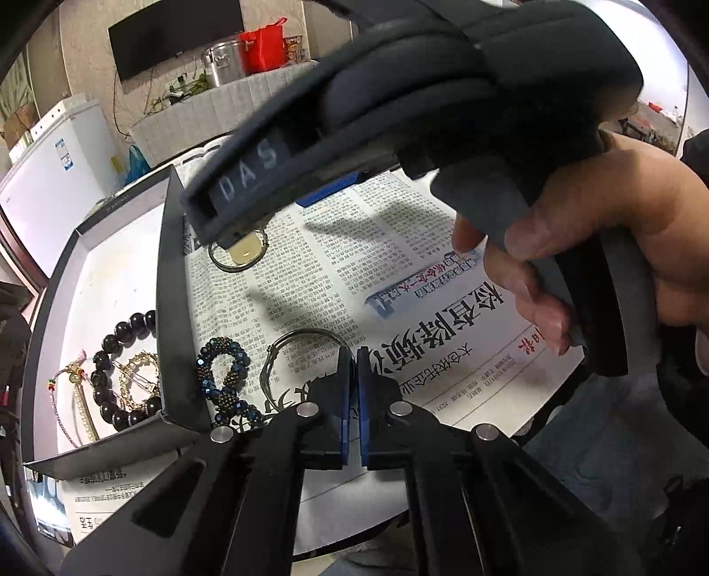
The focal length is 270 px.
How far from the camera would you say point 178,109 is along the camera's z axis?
3.423 feet

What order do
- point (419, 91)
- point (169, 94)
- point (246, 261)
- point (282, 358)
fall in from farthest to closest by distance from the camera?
point (169, 94) > point (246, 261) > point (282, 358) > point (419, 91)

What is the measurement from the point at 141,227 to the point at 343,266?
22.5 centimetres

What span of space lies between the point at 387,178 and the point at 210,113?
1575mm

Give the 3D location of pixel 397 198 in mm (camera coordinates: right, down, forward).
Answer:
(34, -68, 190)

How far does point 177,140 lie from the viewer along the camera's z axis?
1181 millimetres

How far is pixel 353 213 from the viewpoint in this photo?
166mm

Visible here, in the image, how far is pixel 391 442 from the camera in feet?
0.218

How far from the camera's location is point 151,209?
227 millimetres

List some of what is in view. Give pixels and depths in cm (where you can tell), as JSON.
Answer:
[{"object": "newspaper-covered worktop", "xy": [354, 247], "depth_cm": 14.9}, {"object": "black bead bracelet", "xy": [119, 375]}, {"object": "blue beaded bracelet", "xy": [226, 375]}, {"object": "thin silver wire bangle", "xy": [305, 340]}]

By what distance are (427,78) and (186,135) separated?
5.735ft

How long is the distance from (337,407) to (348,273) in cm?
7.4

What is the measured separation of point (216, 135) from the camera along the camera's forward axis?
1290 mm

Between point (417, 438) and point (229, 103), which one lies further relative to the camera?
point (229, 103)

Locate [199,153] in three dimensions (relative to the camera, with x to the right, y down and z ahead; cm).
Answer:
(-21.5, -19.7, 31.0)

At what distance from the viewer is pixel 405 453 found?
6.3 centimetres

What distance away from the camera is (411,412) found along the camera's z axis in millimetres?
76

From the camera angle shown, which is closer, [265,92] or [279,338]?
[279,338]
